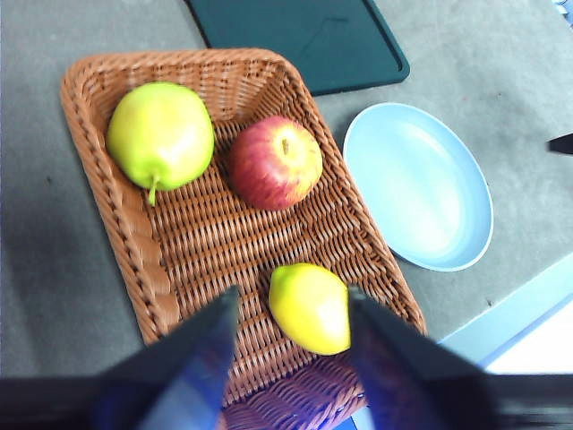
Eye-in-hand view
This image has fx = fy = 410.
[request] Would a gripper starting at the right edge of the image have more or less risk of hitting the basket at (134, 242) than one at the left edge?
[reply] Less.
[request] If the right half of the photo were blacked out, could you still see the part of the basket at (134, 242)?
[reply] Yes.
